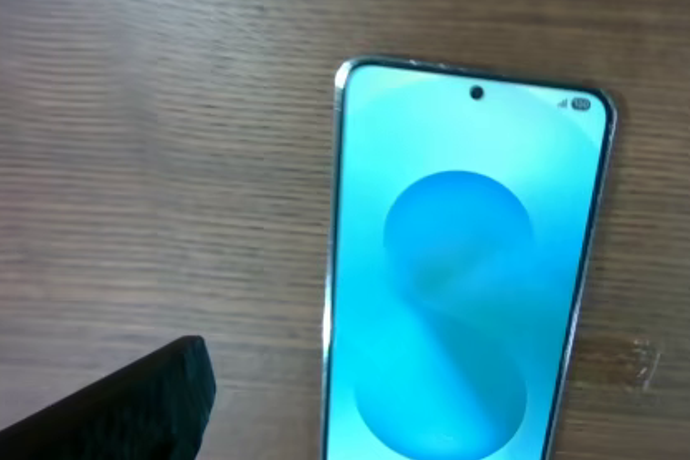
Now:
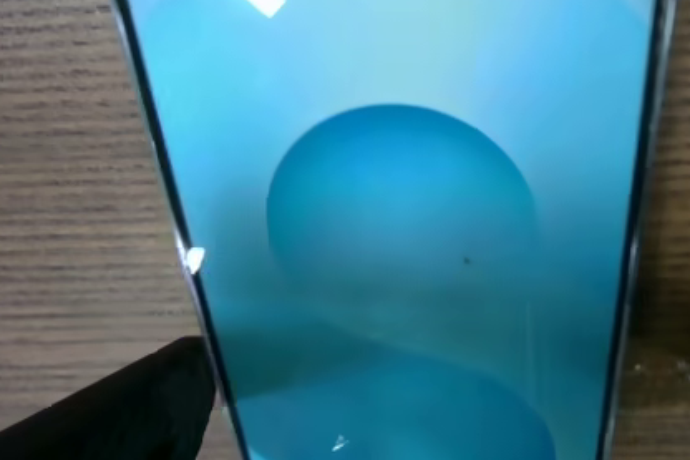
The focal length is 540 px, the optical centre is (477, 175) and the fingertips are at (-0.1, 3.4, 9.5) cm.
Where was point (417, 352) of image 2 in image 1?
[448, 316]
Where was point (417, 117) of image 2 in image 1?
[477, 179]
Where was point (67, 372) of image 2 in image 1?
[233, 319]
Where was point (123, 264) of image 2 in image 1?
[293, 251]
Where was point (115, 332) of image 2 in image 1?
[272, 295]
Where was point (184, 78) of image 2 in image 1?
[364, 146]
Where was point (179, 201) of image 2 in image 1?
[339, 213]
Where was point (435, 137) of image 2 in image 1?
[486, 191]
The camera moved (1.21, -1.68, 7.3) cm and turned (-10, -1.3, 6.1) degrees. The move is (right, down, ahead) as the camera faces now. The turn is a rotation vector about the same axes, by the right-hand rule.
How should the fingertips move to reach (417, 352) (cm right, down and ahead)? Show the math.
Match in image 1: (448, 316)
Lens distortion: small
With the camera's turn undone = (448, 316) rotated by (10, 1.3, -6.1) degrees = (471, 220)
Parallax in y = 220 − 352 = -132 px
Pixels from centre = 220 − 175 = 45 px
Depth = (focal length × move down − pixels from centre × move ahead) / parallax = (540 × (-1.68) − 45 × 7.3) / (-132) = (-907.2 − 328.5) / (-132) = -1235.7 / (-132) = 9.4 cm
Right of the camera = (x − centre x) × depth / focal length = (417 − 477) × 9.4 / 540 = -1.0 cm
Down from the camera = (y − centre y) × depth / focal length = (352 − 175) × 9.4 / 540 = 3.1 cm
From the fingertips = (right, down, depth) − fingertips = (-1.0, 3.1, 9.4) − (-0.1, 3.4, 9.5) = (-0.9, -0.3, -0.1) cm
Between the fingers? yes
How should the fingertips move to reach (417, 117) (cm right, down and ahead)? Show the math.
Match in image 1: (477, 179)
Lens distortion: small
With the camera's turn undone = (477, 179) rotated by (10, 1.3, -6.1) degrees = (485, 83)
Parallax in x = 485 − 417 = 68 px
Pixels from centre = 485 − 477 = 8 px
Depth = (focal length × move right − pixels from centre × move ahead) / parallax = (540 × 1.21 − 8 × 7.3) / 68 = (653.4 − 58.4) / 68 = 595 / 68 = 8.8 cm
Right of the camera = (x − centre x) × depth / focal length = (417 − 477) × 8.8 / 540 = -1.0 cm
Down from the camera = (y − centre y) × depth / focal length = (117 − 175) × 8.8 / 540 = -0.9 cm
From the fingertips = (right, down, depth) − fingertips = (-1.0, -0.9, 8.8) − (-0.1, 3.4, 9.5) = (-0.9, -4.3, -0.7) cm
Between the fingers? no
